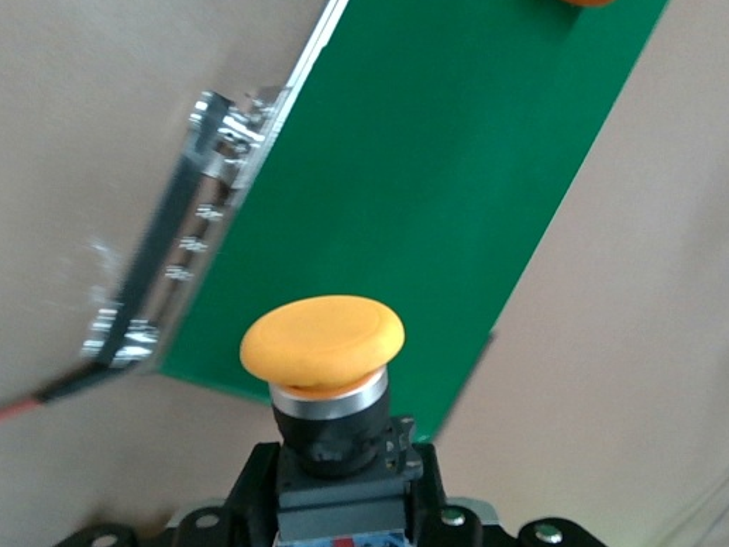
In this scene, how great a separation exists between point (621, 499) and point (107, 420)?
1.445ft

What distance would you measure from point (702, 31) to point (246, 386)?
0.389 m

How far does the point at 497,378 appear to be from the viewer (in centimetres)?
39.7

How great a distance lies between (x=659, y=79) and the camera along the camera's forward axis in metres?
0.373

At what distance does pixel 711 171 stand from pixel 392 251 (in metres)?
0.316

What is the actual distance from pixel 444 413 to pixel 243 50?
21.4 cm

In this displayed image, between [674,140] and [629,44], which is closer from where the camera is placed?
[629,44]

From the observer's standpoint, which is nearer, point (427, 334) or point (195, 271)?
point (195, 271)

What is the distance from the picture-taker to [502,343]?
1.277ft

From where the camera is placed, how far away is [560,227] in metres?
0.379

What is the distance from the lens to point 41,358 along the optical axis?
0.279 meters

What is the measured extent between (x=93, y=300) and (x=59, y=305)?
0.015m

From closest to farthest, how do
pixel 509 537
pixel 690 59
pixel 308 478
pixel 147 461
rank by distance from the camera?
1. pixel 509 537
2. pixel 308 478
3. pixel 147 461
4. pixel 690 59

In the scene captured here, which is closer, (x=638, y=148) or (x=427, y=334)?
(x=427, y=334)

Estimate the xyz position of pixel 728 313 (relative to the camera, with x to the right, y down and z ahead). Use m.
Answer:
(0.325, 0.036, 0.475)

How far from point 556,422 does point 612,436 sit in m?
0.071

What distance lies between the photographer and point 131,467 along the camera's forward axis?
31.2cm

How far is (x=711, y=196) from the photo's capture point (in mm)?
427

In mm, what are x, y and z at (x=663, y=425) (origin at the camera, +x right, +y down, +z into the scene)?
(271, 137, 486)

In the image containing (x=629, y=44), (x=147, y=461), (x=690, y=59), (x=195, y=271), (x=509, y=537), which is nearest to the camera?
(x=509, y=537)

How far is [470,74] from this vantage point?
242mm

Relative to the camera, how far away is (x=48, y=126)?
25.2 cm

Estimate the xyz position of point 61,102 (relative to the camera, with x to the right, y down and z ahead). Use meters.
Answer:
(-0.139, -0.078, 0.251)
